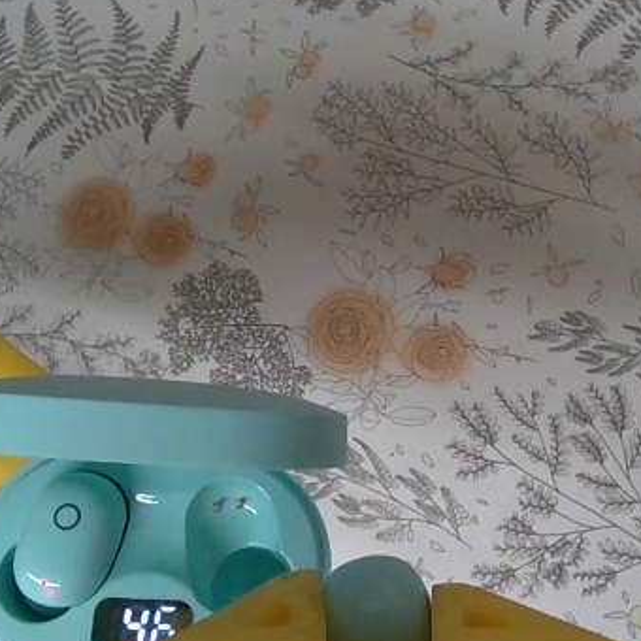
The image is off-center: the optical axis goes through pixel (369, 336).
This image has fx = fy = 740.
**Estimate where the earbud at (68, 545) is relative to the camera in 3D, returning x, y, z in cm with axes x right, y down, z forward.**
(-4.6, 3.2, 11.3)

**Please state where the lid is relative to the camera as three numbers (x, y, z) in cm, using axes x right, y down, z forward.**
(-3.9, 1.0, 9.2)

